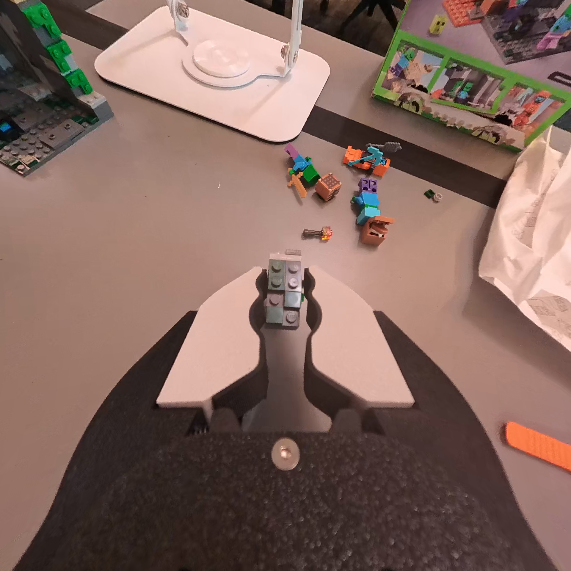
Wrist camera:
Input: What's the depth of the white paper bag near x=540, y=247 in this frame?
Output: 0.200 m
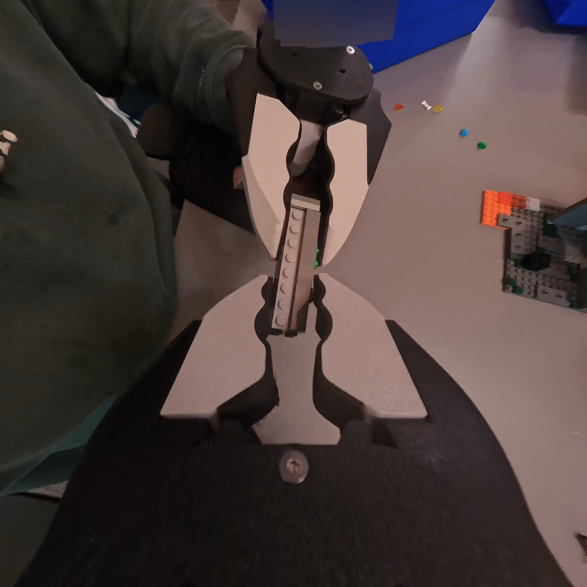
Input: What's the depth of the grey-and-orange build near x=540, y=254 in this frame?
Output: 0.274 m
